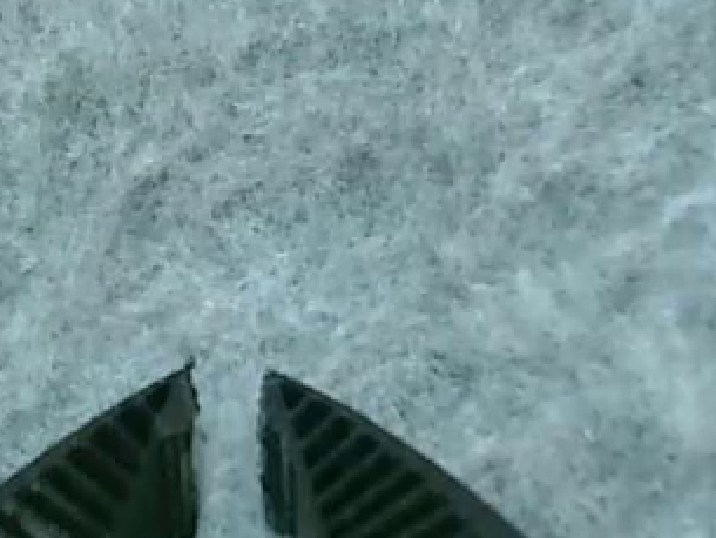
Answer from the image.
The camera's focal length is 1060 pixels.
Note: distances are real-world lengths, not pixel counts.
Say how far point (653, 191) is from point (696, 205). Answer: 5 millimeters
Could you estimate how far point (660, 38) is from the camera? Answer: 129 millimeters
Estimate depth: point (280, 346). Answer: 136 millimeters
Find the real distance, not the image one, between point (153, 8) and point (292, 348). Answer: 49 millimeters
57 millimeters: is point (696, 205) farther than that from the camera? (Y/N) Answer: Y
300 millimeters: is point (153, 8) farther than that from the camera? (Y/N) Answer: N
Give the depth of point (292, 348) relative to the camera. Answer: 135 millimeters
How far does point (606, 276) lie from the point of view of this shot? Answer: 129 millimeters
